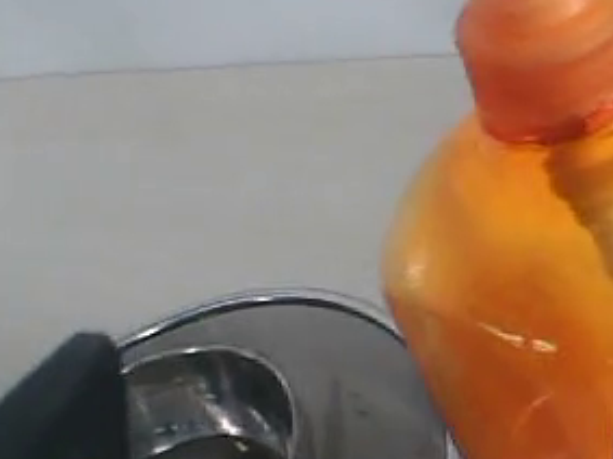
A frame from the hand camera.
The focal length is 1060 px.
(1) what depth is pixel x=11, y=284 at
A) 153.3 cm
B) 74.8 cm
C) 314.1 cm
Solution: B
(2) Find the depth of pixel x=601, y=332.
A) 32.4 cm
B) 19.3 cm
Solution: B
(3) Can you see whether pixel x=115, y=81 or pixel x=520, y=230 is farther from the camera?
A) pixel x=520, y=230
B) pixel x=115, y=81
Solution: B
(4) Looking at this photo, what's the depth of pixel x=302, y=263?
A) 62.3 cm
B) 32.0 cm
Solution: A
(5) Farther one, pixel x=282, y=332 or pixel x=105, y=70?
A) pixel x=105, y=70
B) pixel x=282, y=332
Solution: A
